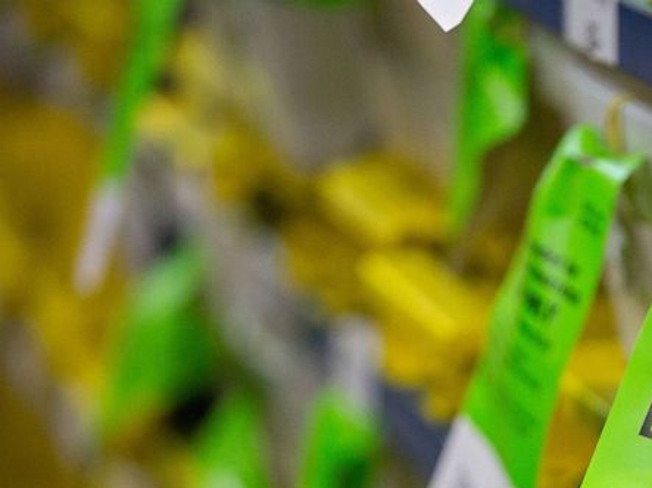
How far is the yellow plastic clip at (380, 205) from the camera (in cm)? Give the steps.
Edges: (316, 200), (443, 200)
True span: about 6.5 cm
Span in pixels = 443 - 316 = 127 px
Focal length: about 5080 px
Depth = focal length * true span / span in pixels = 5080 * 6.5 / 127 = 260.0 cm
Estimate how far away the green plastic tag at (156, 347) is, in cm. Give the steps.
Edges: (183, 250), (140, 435)
True span: about 12.9 cm
Span in pixels = sqrt((183 - 140)^2 + (435 - 250)^2) = 190 px
Depth = focal length * true span / span in pixels = 5080 * 12.9 / 190 = 344.9 cm
